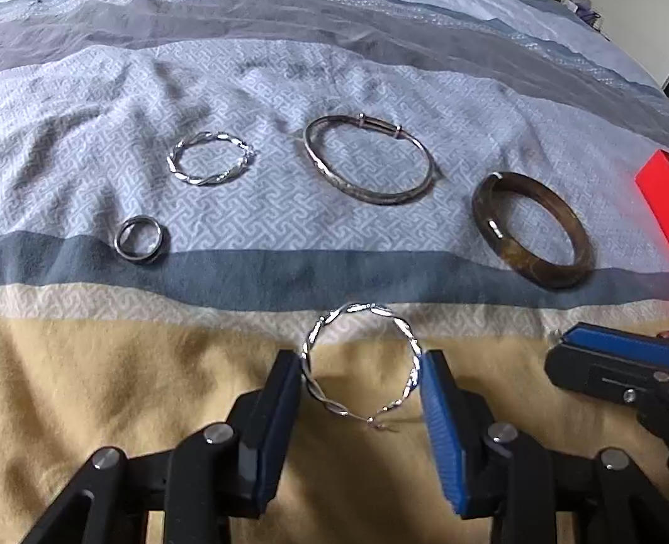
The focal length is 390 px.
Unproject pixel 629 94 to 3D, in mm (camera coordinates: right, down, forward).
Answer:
(444, -269, 412)

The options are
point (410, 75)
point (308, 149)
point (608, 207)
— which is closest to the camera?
point (308, 149)

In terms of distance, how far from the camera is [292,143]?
0.187 m

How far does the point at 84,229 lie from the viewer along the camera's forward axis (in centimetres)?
13.7

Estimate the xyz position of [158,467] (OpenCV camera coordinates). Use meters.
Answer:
(-0.040, 0.043, 0.071)

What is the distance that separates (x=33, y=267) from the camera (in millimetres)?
122

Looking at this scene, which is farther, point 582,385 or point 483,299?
point 483,299

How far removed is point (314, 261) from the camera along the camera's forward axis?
0.150 meters

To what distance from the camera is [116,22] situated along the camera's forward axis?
0.255 m

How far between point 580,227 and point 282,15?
0.297 metres

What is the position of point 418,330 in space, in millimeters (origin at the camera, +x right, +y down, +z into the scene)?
(31, 22, 142)

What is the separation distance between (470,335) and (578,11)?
197.3 cm

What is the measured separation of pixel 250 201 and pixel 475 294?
10.4cm

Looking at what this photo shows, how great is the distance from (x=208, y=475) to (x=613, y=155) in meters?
0.357

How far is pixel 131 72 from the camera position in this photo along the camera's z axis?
199 millimetres

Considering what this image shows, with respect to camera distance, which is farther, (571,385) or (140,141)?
(140,141)

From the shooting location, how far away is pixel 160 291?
0.132 m

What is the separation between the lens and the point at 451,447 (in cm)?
7.7

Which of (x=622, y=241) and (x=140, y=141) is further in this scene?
(x=622, y=241)

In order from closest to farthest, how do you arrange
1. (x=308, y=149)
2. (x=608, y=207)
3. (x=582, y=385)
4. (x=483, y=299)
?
(x=582, y=385)
(x=483, y=299)
(x=308, y=149)
(x=608, y=207)

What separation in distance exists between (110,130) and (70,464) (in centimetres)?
15.8

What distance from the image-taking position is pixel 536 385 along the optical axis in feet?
0.446

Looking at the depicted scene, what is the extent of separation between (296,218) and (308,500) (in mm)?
108
